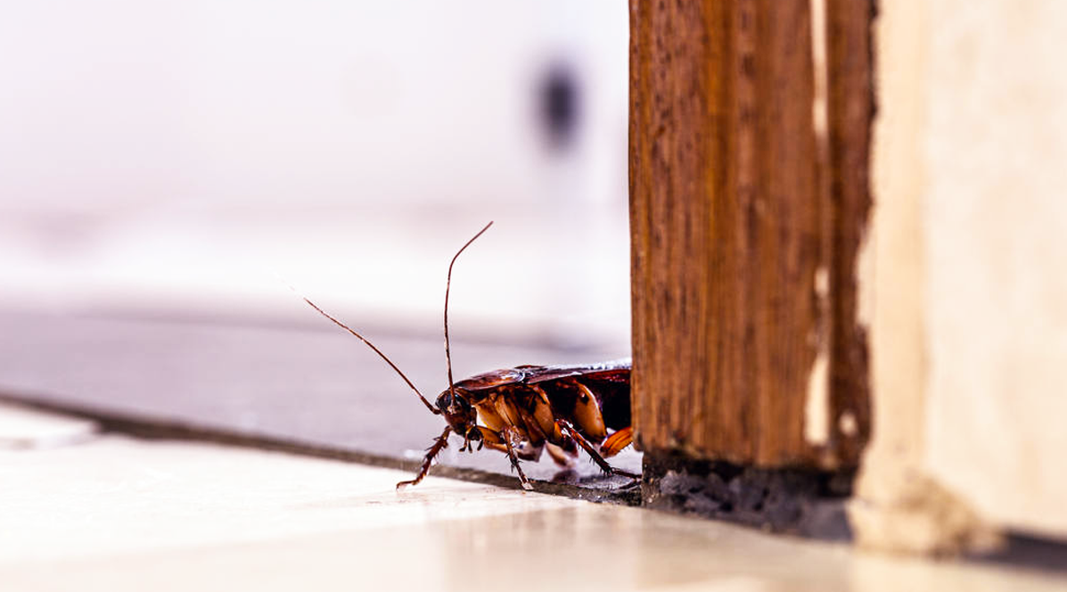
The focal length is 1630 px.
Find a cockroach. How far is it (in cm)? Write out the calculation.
Pixel: (529, 407)
Edges: (304, 299), (631, 430)
Apparent size = sqrt((631 - 304)^2 + (430 - 299)^2) = 352 px
Actual size: about 5.0 cm
Distance from the camera = focal length * actual size / apparent size = 1630 * 5.0 / 352 = 23.2 cm
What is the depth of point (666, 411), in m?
0.190
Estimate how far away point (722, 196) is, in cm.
18.3
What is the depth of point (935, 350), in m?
0.167
